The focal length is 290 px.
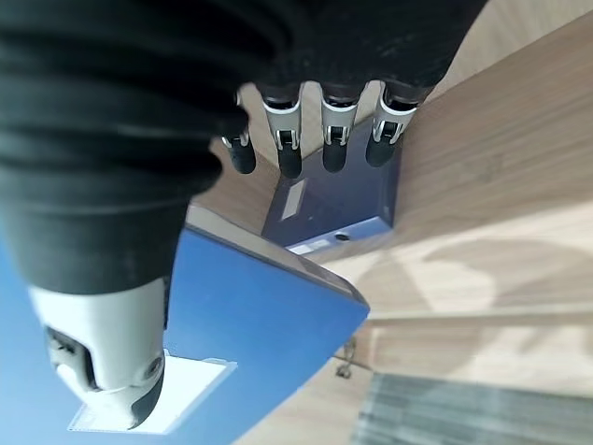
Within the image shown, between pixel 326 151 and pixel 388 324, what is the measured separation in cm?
71.0

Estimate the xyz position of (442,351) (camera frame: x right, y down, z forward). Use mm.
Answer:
(318, 282, 655)

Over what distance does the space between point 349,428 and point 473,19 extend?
0.89m

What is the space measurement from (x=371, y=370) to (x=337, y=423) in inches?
6.03

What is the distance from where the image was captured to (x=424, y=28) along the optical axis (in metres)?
0.07

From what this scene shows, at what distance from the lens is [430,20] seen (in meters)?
0.06

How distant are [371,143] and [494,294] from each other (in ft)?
0.73

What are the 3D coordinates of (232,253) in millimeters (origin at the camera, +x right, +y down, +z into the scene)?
(-29, 14, 132)

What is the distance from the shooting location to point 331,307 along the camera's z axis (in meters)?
0.18

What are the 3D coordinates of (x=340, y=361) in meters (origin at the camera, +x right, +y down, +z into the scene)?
(0.106, 0.338, 0.713)

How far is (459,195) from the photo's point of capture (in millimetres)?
363

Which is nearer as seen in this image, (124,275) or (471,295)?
(124,275)

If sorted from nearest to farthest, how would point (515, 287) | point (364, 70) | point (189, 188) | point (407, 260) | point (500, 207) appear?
point (189, 188), point (364, 70), point (515, 287), point (500, 207), point (407, 260)

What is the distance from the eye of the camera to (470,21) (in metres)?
0.07

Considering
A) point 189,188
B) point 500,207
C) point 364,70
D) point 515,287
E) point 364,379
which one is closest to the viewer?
point 189,188

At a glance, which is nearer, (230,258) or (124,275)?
(124,275)

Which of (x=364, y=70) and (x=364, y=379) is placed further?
(x=364, y=379)

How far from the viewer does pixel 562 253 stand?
0.26m

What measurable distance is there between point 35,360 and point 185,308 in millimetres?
73

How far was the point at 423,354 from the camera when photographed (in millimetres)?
680

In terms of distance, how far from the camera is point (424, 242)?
36.5 centimetres

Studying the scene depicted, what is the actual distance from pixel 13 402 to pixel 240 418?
0.451 ft

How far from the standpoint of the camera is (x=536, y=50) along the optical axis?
36.9 cm
